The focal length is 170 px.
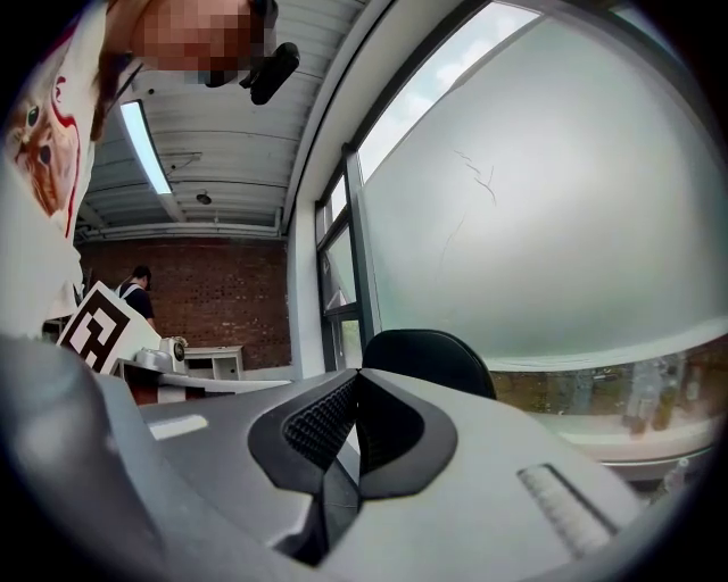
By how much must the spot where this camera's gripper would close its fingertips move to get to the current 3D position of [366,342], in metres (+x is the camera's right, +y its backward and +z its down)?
(0.034, -0.862, 0.276)

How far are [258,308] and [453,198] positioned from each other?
2.706 metres

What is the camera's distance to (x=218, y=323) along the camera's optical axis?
6.689 feet

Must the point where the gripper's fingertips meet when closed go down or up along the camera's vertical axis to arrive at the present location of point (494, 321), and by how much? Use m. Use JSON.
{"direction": "down", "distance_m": 0.063}

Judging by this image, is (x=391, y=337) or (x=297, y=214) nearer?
(x=391, y=337)

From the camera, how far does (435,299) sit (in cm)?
69.6

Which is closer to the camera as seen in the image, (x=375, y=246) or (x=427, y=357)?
(x=427, y=357)

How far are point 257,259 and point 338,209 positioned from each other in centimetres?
163.7

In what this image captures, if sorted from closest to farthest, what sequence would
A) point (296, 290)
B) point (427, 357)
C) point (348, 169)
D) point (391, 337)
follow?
point (427, 357), point (391, 337), point (348, 169), point (296, 290)

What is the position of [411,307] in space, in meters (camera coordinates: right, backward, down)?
(0.240, -0.821, 0.106)

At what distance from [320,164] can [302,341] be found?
1.775 meters

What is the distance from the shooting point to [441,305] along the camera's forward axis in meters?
0.665

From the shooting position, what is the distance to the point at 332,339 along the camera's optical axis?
1.750 meters

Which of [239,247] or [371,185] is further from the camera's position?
[239,247]

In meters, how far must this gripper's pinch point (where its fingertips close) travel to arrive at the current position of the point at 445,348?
0.259

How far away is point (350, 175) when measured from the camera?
1.206m

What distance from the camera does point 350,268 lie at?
152.7 centimetres

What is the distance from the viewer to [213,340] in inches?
76.77

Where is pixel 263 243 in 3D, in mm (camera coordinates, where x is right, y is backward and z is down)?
(-1620, -2571, -691)

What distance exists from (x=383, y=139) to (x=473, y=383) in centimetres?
138.7

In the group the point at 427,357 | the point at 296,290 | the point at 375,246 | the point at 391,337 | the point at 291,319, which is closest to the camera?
the point at 427,357

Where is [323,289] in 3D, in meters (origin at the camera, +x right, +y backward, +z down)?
(-0.408, -1.802, 0.036)

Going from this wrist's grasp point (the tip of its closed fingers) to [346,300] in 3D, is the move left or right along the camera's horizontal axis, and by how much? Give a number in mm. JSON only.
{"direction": "left", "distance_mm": 155}

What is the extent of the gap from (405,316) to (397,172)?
80.3 cm

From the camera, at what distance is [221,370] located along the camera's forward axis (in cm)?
174.3

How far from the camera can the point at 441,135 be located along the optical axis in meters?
0.589

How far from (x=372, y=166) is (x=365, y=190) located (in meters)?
0.189
